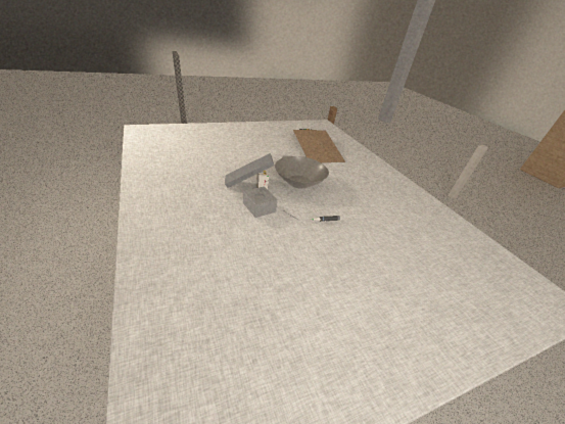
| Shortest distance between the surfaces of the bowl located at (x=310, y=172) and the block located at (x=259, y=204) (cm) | 7.7 |
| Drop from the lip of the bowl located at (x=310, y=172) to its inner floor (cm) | 4.9 |
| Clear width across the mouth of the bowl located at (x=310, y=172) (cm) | 17.6 |
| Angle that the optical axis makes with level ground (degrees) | 36 |
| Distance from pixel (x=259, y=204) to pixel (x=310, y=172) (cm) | 30.8 |
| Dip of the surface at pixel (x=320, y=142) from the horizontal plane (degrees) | 10 |
